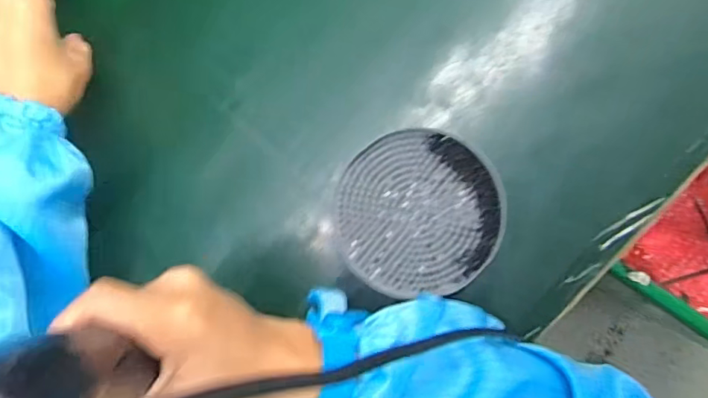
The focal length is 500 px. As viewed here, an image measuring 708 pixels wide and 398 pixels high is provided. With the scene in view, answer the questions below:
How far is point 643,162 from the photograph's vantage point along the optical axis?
34.7cm

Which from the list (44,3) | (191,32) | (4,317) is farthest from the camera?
(191,32)

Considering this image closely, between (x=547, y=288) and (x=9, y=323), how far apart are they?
0.33 metres

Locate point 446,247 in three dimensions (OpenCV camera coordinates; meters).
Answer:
(0.064, 0.033, 0.350)

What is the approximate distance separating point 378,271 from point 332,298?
0.06 meters

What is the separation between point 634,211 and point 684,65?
105 millimetres

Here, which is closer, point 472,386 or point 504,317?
point 472,386

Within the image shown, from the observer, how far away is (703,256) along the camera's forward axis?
0.59 m

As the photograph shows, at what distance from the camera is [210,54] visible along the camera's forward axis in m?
0.44

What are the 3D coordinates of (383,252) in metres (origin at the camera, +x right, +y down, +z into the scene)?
(0.021, 0.038, 0.354)

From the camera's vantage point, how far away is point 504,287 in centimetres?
37.5

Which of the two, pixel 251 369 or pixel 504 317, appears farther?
pixel 504 317

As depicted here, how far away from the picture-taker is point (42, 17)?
1.019ft

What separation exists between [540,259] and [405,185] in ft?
0.37

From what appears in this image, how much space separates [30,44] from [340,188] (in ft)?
0.70

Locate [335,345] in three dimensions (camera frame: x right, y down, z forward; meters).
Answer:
(-0.010, 0.081, 0.277)

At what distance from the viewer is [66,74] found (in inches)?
12.77

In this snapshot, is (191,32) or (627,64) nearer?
(627,64)

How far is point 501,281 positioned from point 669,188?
12.9cm

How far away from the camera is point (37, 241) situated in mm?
284

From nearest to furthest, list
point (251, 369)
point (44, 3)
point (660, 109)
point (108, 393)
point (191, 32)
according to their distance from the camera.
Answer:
point (108, 393), point (251, 369), point (44, 3), point (660, 109), point (191, 32)

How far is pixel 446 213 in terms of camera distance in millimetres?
350

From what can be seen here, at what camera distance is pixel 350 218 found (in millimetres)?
356
